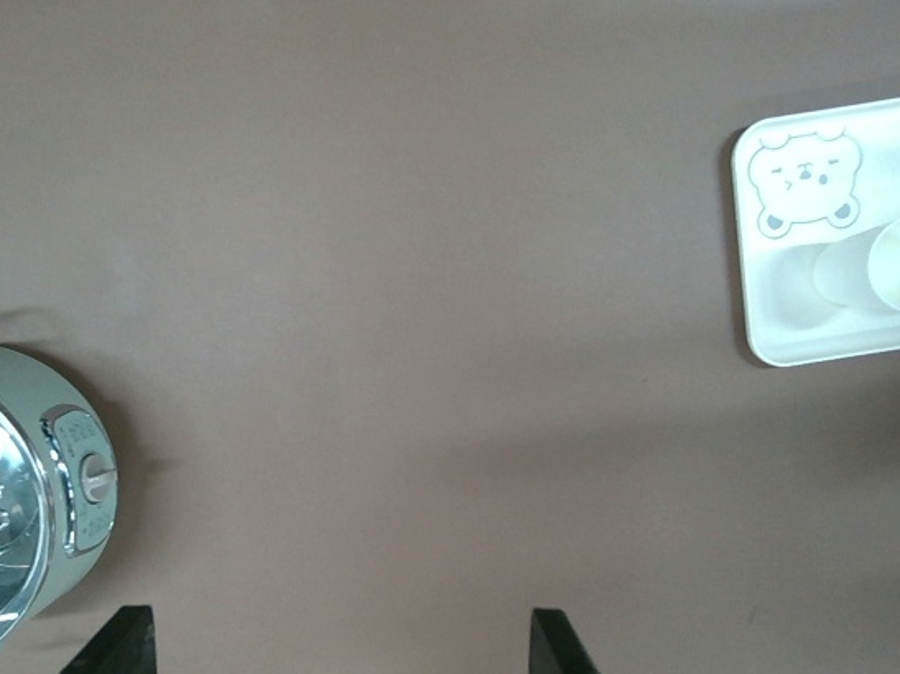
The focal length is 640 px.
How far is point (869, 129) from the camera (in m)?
0.566
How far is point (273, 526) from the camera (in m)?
0.607
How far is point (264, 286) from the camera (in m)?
0.582
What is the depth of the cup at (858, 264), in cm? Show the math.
Real span ≈ 6.1 cm
Opposite edges: (858, 234), (858, 308)
Apparent span = 308 - 234 = 74 px
Distance = focal length × real span / apparent span = 640 × 6.1 / 74 = 52.8 cm
